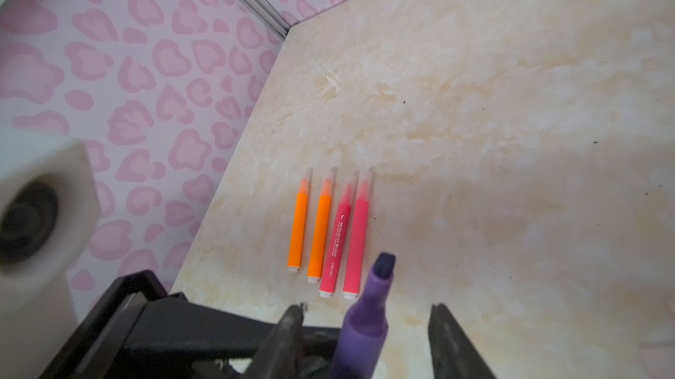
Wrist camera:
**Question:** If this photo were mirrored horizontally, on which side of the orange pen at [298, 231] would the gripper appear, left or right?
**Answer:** left

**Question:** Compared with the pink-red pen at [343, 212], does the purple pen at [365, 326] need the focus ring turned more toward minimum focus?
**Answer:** yes

